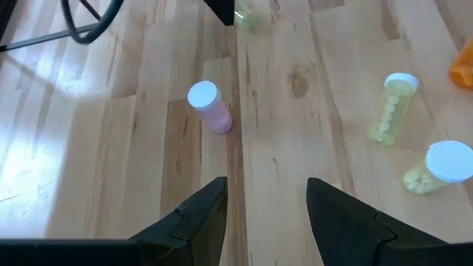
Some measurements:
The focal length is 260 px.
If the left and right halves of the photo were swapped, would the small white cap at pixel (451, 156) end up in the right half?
No.
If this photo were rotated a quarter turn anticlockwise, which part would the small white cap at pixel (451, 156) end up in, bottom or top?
Top.
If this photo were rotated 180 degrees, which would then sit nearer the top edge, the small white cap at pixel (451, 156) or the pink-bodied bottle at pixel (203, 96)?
The small white cap.
